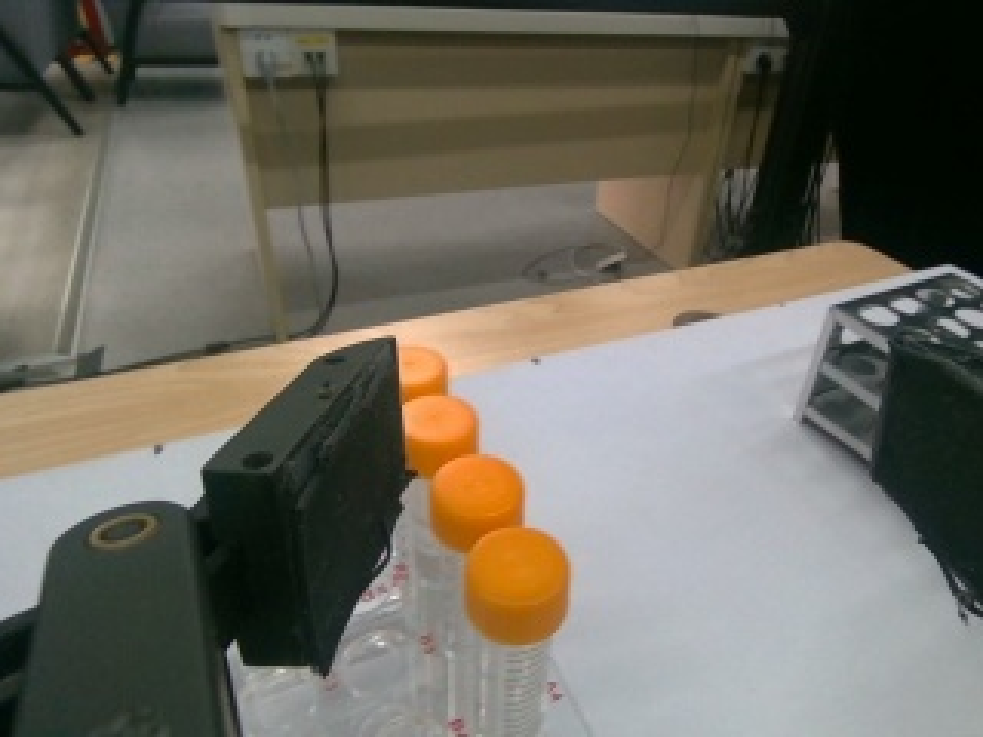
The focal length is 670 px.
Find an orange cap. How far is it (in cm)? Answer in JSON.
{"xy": [520, 566], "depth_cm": 13.0}
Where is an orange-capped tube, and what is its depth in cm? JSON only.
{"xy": [425, 366], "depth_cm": 18.2}
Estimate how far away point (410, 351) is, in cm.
18.6
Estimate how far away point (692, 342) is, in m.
0.436
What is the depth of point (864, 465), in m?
0.349
